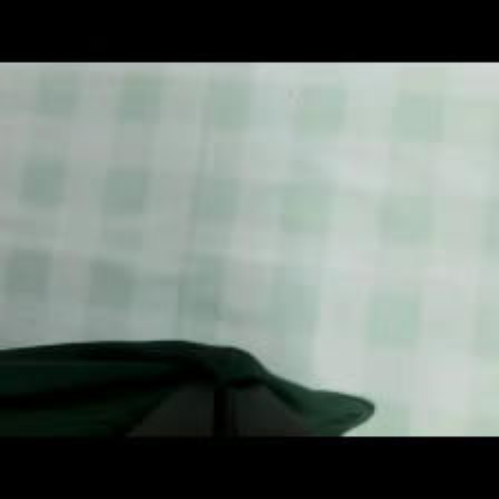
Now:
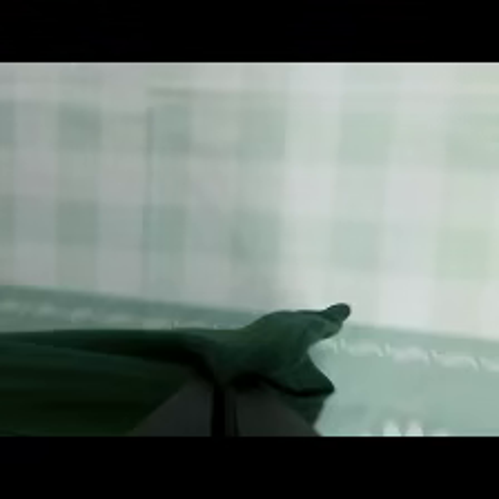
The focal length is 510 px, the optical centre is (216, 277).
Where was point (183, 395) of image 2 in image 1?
on the gripper
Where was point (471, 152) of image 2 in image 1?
out of view
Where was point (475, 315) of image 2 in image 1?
out of view
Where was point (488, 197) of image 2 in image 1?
out of view
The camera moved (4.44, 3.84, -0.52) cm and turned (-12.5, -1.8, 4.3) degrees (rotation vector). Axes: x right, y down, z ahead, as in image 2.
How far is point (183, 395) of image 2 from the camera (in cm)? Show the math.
Same point in image 1: it moves with the camera, so can't triangulate
Estimated depth: about 15.9 cm
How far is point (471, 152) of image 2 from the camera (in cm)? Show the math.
Same point in image 1: out of view, so can't triangulate
Estimated depth: about 39.9 cm
